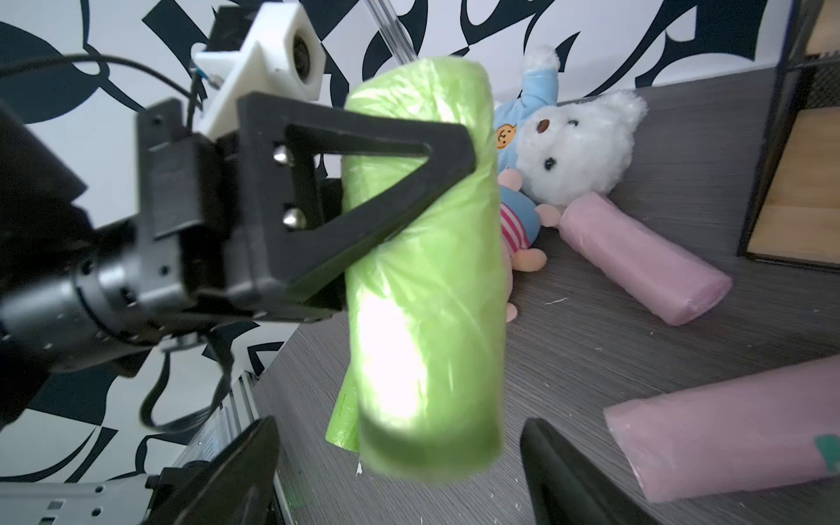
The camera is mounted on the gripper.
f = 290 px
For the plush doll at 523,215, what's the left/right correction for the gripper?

Right: 13.4 cm

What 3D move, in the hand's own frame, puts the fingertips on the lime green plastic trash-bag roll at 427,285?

Right: 0.7 cm; up: 3.7 cm; forward: 2.5 cm

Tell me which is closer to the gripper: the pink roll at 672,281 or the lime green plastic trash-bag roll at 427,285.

The lime green plastic trash-bag roll

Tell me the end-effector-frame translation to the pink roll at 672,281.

Right: 21.0 cm; down: 2.7 cm; forward: 14.1 cm

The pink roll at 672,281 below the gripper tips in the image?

No

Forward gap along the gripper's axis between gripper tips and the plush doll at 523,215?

26.5 cm

